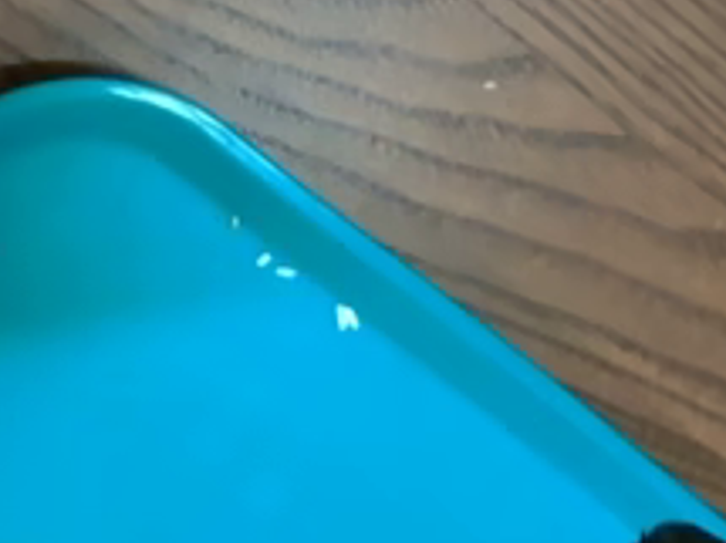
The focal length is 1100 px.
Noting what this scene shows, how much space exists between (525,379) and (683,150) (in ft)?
0.234

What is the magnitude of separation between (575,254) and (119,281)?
11.5 centimetres

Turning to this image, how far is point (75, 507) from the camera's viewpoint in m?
0.258

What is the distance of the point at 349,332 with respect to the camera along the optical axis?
272mm

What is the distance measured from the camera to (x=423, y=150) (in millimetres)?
271

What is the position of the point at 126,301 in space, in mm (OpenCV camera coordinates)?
(-54, 7, 250)

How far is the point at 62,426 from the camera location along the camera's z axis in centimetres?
25.2

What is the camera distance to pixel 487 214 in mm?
281

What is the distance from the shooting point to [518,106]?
0.277 meters

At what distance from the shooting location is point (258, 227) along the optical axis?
0.254 metres

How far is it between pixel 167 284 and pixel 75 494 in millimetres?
55

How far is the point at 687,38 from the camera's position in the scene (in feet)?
0.947

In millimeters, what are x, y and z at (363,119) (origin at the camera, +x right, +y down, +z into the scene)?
(-1, -36, 263)

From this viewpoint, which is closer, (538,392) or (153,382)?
(153,382)

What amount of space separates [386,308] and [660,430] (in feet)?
0.295

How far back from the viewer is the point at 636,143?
0.954ft

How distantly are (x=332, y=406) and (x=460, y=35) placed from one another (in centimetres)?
9.4

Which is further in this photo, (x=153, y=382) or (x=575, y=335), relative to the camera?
(x=575, y=335)

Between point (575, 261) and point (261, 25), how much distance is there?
0.101m

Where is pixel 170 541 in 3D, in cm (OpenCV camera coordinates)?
(-4.7, 6.6, 26.9)
